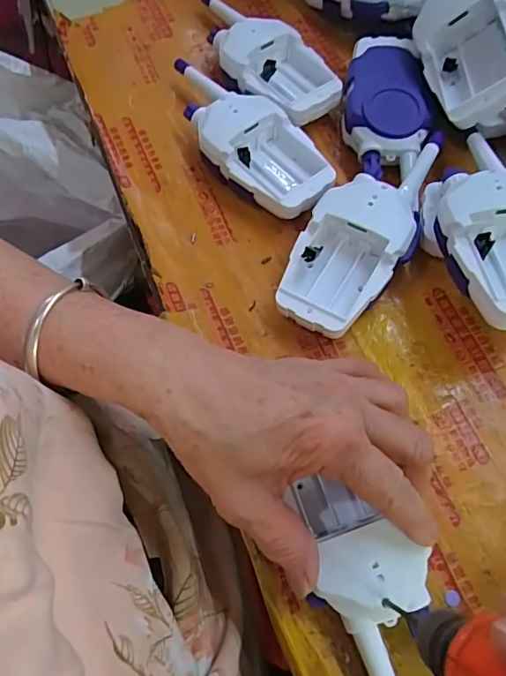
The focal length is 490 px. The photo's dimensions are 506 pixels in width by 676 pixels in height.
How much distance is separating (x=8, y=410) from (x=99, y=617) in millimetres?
92

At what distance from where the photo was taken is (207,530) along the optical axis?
0.31 metres

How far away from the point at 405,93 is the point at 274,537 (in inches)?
12.16

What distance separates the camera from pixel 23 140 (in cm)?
46.0

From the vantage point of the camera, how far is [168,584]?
261mm

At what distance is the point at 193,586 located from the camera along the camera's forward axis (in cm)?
26.7

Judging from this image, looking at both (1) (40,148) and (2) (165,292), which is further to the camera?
(1) (40,148)

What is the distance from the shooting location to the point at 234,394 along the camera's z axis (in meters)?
0.21

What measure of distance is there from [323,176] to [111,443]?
0.725 feet

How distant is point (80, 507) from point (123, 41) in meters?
0.41

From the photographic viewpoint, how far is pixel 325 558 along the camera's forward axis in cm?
23.7

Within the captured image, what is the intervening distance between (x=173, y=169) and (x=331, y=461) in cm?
26.7

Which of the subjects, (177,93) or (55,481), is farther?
(177,93)

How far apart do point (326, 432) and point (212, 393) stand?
0.05 meters

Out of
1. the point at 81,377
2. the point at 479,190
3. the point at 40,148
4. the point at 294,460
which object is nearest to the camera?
the point at 294,460

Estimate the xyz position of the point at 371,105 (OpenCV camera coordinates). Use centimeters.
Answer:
(8.5, -16.6, 35.3)

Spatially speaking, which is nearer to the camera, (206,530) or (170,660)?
(170,660)

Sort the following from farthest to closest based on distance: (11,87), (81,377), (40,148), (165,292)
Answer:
(11,87) → (40,148) → (165,292) → (81,377)

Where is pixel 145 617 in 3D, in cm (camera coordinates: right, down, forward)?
(-4.7, 12.2, 21.6)

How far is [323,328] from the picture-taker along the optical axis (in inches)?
11.82

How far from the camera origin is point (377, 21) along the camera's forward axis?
405 mm

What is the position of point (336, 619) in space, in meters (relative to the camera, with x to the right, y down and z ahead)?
(0.043, 0.147, 0.257)

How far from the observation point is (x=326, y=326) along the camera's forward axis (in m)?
0.30
